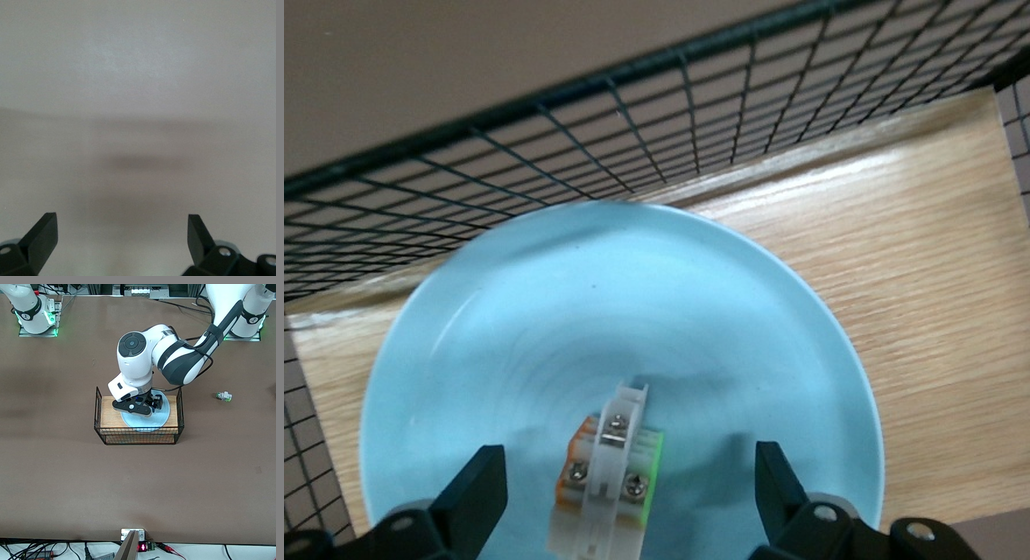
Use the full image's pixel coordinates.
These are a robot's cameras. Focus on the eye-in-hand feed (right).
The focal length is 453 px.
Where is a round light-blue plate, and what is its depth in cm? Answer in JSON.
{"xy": [635, 317], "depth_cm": 18.1}
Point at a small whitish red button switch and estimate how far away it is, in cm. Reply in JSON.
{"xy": [608, 472], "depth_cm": 14.8}
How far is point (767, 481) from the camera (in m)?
0.132
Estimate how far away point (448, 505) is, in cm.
11.5
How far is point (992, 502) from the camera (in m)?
0.209
